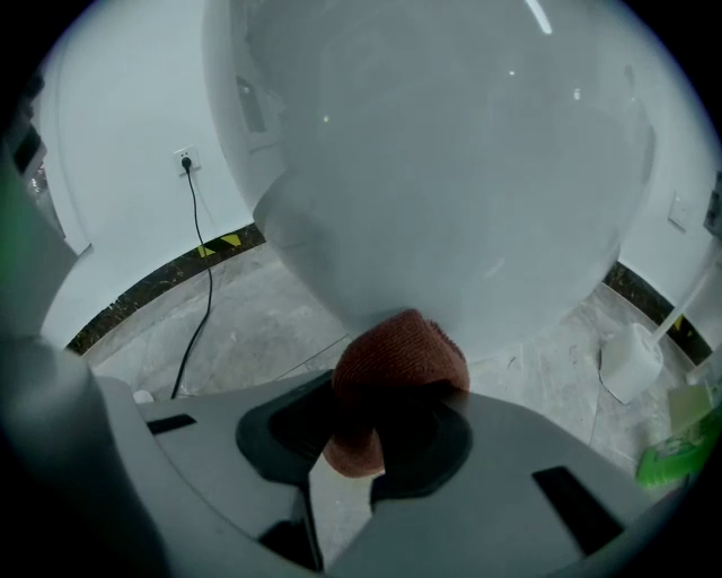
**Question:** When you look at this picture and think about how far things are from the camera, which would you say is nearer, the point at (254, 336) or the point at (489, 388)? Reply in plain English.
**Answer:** Between the point at (489, 388) and the point at (254, 336), the nearer to the camera turns out to be the point at (489, 388).

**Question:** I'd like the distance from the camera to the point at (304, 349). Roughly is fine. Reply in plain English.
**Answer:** The camera sees the point at (304, 349) at a depth of 25 cm.

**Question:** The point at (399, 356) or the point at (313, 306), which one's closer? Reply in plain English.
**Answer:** Comparing how far the point at (313, 306) and the point at (399, 356) are from the camera, the nearer is the point at (399, 356).

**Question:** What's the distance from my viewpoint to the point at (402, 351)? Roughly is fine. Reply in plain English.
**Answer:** The point at (402, 351) sits 7 cm from the camera.

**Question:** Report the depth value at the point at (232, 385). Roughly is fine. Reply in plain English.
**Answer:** The camera is separated from the point at (232, 385) by 21 cm.

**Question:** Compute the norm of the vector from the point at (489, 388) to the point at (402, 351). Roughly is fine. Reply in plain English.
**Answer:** The direct distance between the point at (489, 388) and the point at (402, 351) works out to 22 cm.

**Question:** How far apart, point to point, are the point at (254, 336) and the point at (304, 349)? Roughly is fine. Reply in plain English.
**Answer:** As the crow flies, the point at (254, 336) to the point at (304, 349) is 11 cm.

